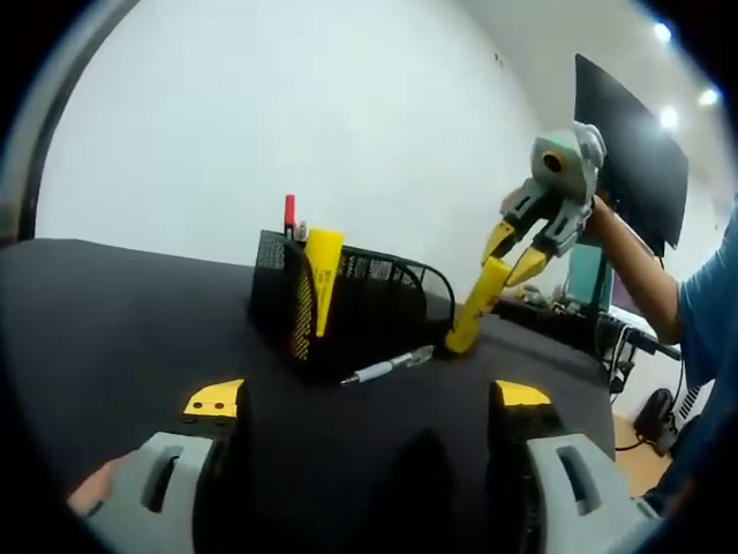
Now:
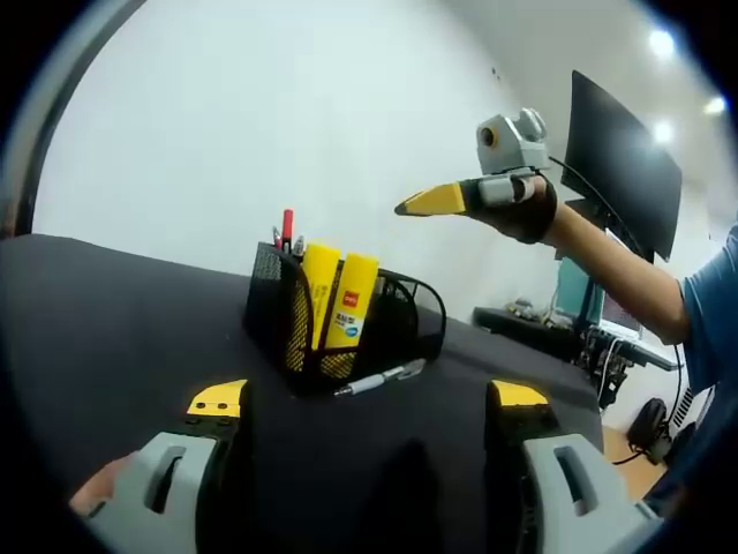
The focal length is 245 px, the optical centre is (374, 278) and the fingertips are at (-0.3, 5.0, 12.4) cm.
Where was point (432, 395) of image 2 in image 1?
[441, 383]
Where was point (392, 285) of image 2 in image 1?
[399, 270]
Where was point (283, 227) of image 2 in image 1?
[285, 213]
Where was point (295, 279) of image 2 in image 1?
[299, 266]
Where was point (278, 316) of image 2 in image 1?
[282, 305]
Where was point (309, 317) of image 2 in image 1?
[313, 304]
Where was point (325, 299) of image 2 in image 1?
[330, 285]
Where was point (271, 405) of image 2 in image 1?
[275, 395]
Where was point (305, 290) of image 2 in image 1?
[308, 276]
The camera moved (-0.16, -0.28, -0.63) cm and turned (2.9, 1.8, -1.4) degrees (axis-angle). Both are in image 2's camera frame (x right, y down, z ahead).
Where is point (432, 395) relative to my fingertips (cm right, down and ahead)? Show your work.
Match in image 1: (441, 383)
Lens distortion: small
Corrected for the turn = (441, 383) rotated by (-2.9, -1.8, 1.4) degrees = (431, 399)
Parallax in y = 399 - 395 = 4 px, too small to triangulate
Estimated depth ~ 21.4 cm
Right of the camera ~ 5.6 cm
Down from the camera ~ 11.3 cm
From the fingertips = (right, down, depth) - fingertips = (5.6, 11.3, 21.4) - (-0.3, 5.0, 12.4) = (5.9, 6.3, 9.0) cm
Between the fingers? no
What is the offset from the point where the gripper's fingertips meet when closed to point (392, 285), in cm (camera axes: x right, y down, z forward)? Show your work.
Match in image 1: (399, 270)
Lens distortion: small
Corrected for the turn = (399, 270) rotated by (-2.9, -1.8, 1.4) degrees = (391, 283)
Parallax in y = 283 - 285 = -2 px, too small to triangulate
Estimated depth ~ 32.0 cm
Right of the camera = (x - centre x) * depth / focal length = (392 - 374) * 32.0 / 245 = 2.4 cm
Down from the camera = (y - centre y) * depth / focal length = (285 - 278) * 32.0 / 245 = 0.9 cm
From the fingertips = (right, down, depth) - fingertips = (2.4, 0.9, 32.0) - (-0.3, 5.0, 12.4) = (2.7, -4.1, 19.6) cm
Between the fingers? no
